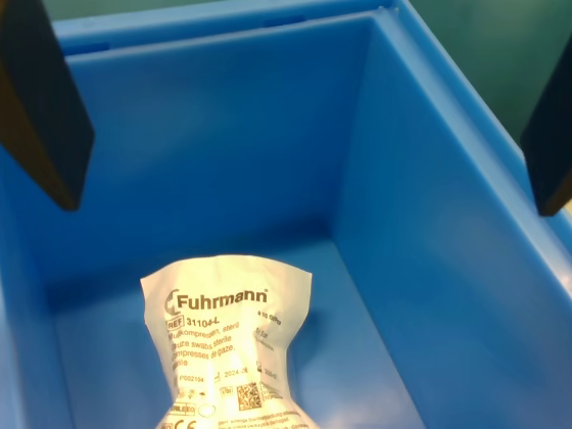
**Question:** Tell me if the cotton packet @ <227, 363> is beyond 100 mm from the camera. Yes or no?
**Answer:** Yes

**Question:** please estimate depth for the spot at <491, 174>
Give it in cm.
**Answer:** 17.7 cm

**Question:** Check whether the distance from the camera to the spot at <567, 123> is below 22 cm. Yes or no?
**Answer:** Yes

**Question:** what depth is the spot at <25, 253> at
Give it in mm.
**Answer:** 215 mm

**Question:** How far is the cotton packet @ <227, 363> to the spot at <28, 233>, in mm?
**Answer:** 90 mm

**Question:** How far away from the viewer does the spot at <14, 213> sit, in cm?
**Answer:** 21.4 cm

